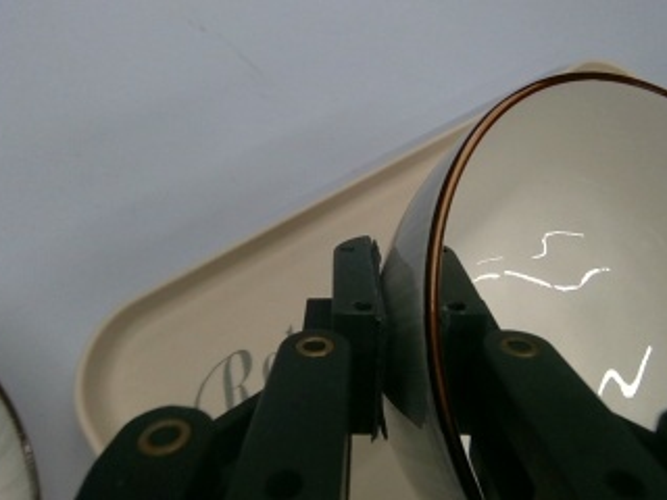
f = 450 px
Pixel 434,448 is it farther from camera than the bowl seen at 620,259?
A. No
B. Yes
A. No
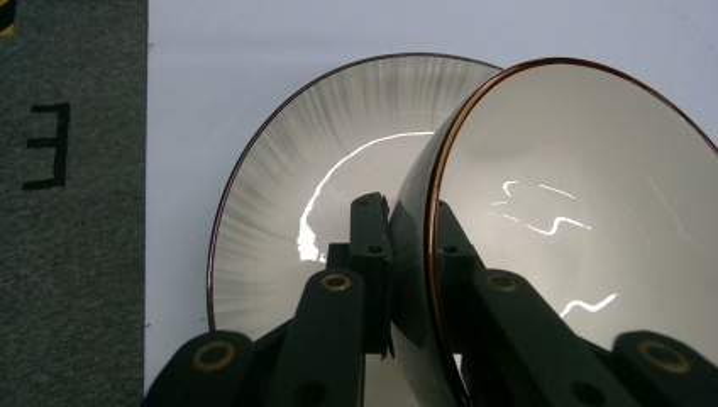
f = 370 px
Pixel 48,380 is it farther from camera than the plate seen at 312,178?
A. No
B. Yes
B. Yes
